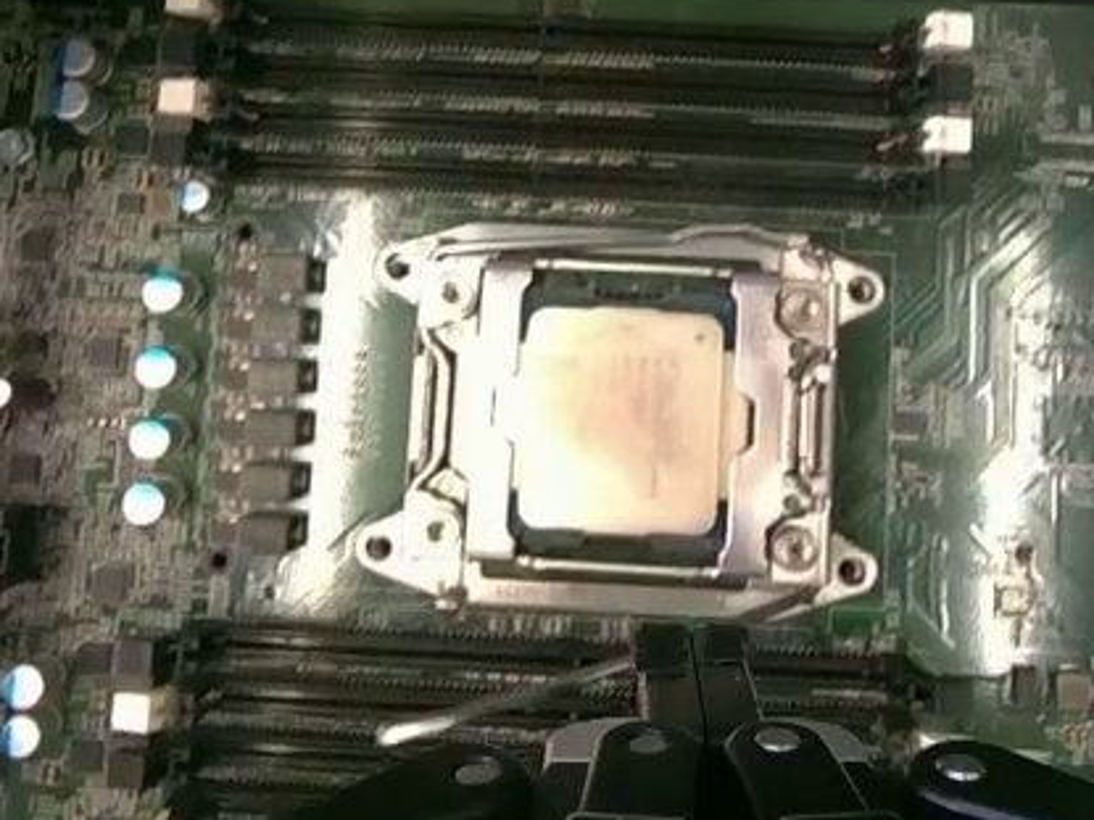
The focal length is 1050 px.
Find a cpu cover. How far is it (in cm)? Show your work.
Pixel: (768, 391)
Edge pixels: (601, 616), (612, 229)
Size in pixels = √((612 - 601)² + (616 - 229)²) = 387 px
Physical size ≈ 7.6 cm
Depth = focal length × physical size / size in pixels = 1050 × 7.6 / 387 = 20.6 cm
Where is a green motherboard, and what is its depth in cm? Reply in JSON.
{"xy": [1053, 312], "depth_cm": 21.2}
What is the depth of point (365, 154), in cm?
21.3
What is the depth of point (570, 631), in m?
0.20
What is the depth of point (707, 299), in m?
0.21
